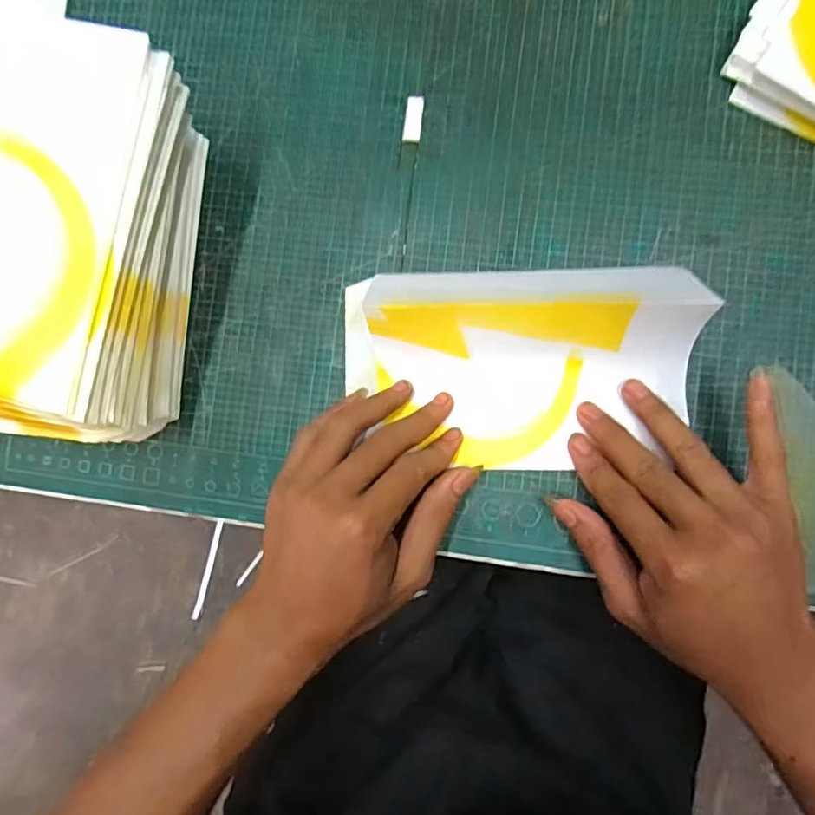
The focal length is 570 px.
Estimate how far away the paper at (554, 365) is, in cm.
31.2
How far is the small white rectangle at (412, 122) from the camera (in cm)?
34.7
